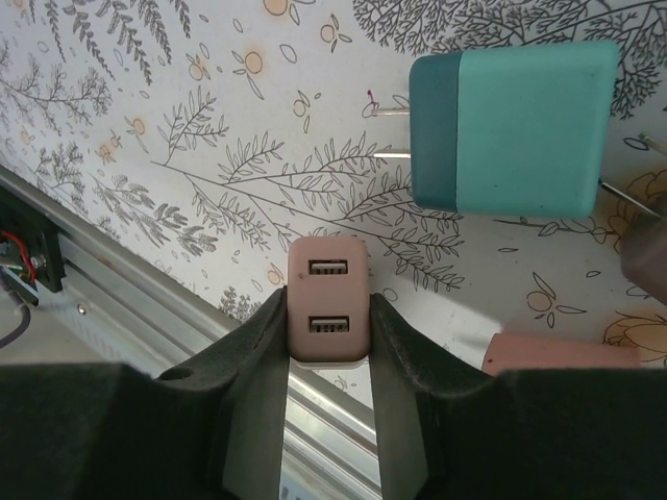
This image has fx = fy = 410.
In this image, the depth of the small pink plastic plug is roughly 129 millimeters.
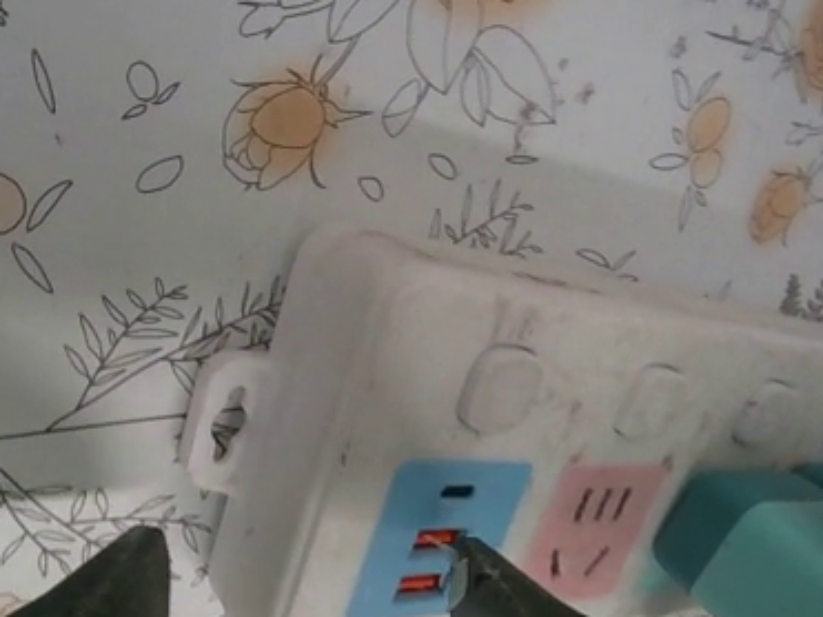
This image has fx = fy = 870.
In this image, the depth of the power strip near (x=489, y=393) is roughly 149 millimeters.
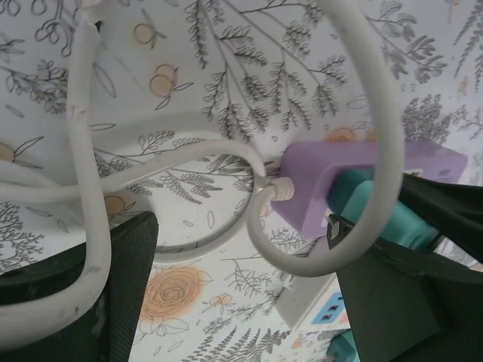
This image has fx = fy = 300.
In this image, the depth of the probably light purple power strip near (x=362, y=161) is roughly 162 millimeters.
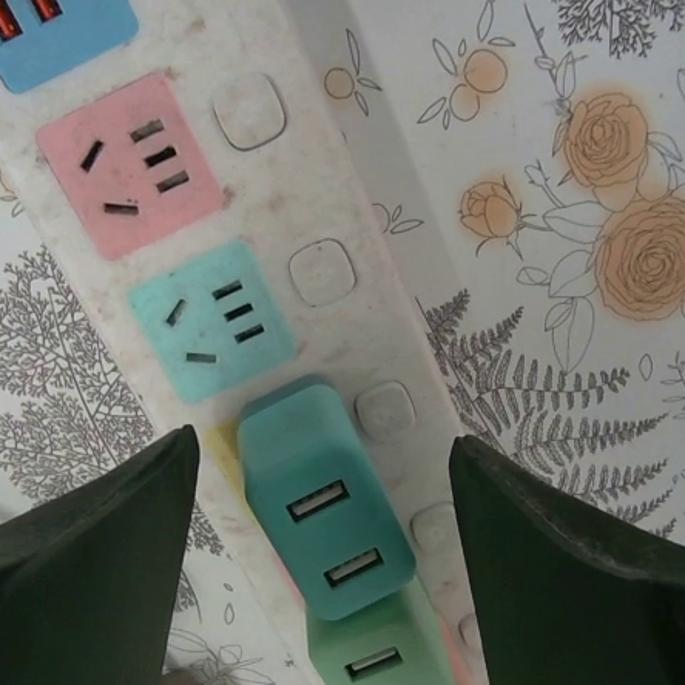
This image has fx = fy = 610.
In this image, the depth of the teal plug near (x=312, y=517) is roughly 122 millimeters.
